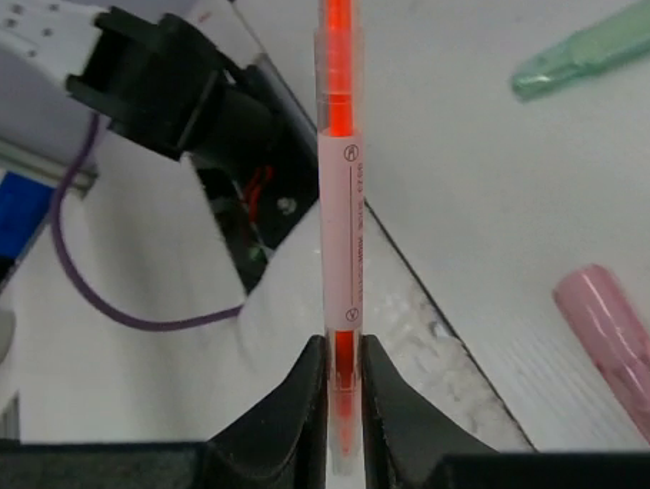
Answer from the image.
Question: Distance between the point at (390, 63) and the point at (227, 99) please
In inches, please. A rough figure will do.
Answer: Best guess: 5 inches.

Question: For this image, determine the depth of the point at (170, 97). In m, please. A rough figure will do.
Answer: Around 0.38 metres.

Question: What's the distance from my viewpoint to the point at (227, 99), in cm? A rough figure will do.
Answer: The point at (227, 99) sits about 42 centimetres away.

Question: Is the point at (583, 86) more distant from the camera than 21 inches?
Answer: no

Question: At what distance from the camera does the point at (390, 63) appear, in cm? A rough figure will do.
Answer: 41 centimetres or so.

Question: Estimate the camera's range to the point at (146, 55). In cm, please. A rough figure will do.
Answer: The depth is 37 centimetres.

